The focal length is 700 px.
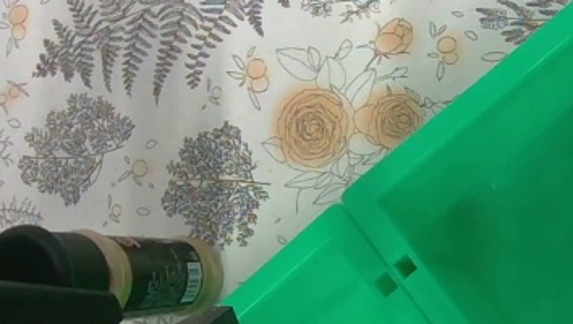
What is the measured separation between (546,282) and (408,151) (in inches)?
3.81

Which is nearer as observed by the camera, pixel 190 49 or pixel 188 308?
pixel 188 308

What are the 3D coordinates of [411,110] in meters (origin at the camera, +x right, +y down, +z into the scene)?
(0.058, -0.024, 0.323)

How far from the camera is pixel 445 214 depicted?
30.0cm

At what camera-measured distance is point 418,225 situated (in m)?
0.26

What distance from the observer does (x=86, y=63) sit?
41.2cm

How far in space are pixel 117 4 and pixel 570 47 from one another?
0.26 m

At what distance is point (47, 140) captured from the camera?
0.42 m

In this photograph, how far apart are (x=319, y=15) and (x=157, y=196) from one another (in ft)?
0.41

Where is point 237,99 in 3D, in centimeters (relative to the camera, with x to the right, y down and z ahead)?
(-2.2, -3.0, 36.6)

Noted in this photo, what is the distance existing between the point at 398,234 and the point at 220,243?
143mm

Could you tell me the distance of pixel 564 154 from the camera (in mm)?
286

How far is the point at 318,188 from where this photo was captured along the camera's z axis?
339 mm

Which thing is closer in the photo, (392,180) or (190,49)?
(392,180)

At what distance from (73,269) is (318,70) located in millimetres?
146

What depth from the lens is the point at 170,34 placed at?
1.279 feet

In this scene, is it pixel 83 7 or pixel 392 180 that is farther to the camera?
pixel 83 7

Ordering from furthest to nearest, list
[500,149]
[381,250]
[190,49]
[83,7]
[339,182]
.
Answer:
[83,7] > [190,49] > [339,182] > [500,149] > [381,250]

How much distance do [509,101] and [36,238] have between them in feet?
0.57

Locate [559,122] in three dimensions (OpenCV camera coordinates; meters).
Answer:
(0.116, -0.018, 0.288)

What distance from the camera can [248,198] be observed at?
356mm

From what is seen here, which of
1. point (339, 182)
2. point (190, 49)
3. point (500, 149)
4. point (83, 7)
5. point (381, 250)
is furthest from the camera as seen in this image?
point (83, 7)

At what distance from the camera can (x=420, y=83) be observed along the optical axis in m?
0.32
